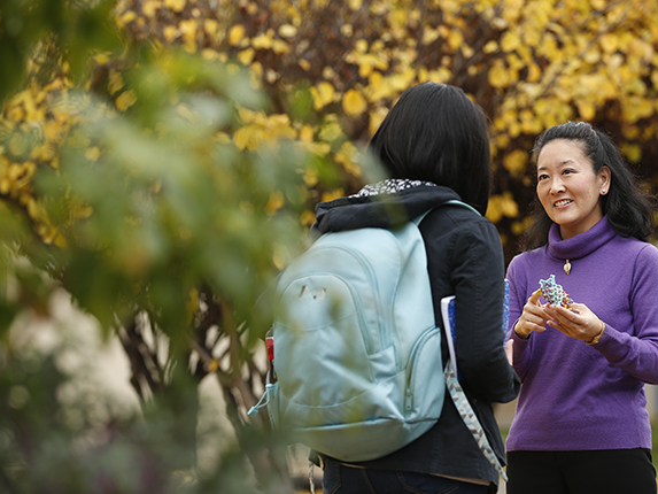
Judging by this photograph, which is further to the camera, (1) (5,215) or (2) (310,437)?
(2) (310,437)

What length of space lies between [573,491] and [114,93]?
3253mm

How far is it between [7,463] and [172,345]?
3.20 feet

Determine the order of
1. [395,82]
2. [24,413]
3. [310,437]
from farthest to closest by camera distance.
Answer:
[395,82] → [310,437] → [24,413]

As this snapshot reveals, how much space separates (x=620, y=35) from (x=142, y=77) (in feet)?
26.5

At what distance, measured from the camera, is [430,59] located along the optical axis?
29.3ft

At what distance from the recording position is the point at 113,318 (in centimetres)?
107

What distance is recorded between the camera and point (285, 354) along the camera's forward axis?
3.31 metres

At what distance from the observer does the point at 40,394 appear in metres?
1.88

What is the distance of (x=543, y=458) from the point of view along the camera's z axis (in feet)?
14.7

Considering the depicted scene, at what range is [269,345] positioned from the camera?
399cm

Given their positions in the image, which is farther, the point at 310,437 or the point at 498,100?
the point at 498,100

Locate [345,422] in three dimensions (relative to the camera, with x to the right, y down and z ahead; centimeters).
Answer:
(3, 36, 330)

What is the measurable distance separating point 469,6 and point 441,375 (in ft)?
18.6

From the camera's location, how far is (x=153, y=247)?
3.31 ft

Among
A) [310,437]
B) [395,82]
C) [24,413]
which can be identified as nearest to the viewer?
[24,413]

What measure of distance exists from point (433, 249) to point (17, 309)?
254cm

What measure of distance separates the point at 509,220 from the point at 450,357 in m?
7.53

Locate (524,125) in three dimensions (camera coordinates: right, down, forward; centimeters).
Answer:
(106, -66, 872)

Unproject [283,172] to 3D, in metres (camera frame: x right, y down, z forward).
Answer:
(-0.03, -0.05, 1.18)

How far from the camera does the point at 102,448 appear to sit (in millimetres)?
1955

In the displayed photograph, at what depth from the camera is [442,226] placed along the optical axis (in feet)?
11.8
